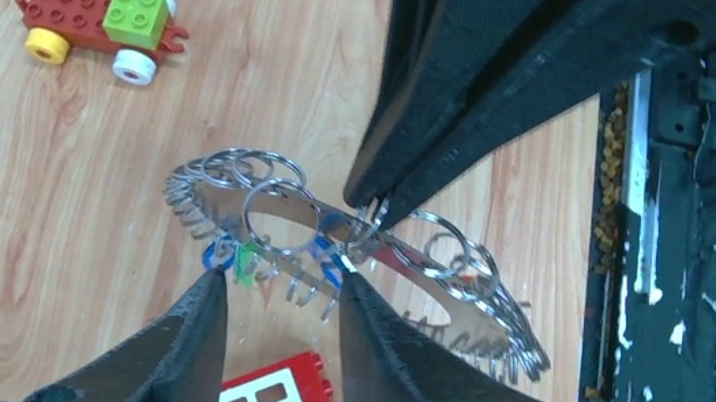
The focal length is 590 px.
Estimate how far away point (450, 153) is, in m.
0.126
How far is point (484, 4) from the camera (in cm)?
10.1
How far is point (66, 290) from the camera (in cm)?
37.7
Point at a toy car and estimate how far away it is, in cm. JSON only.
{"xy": [119, 23], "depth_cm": 37.2}
